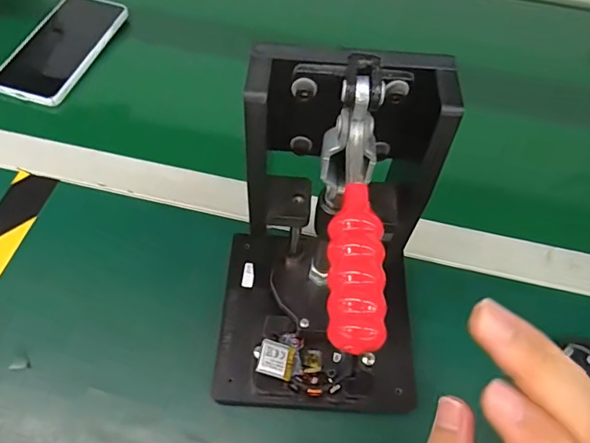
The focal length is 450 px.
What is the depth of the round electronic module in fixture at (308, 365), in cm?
30.0
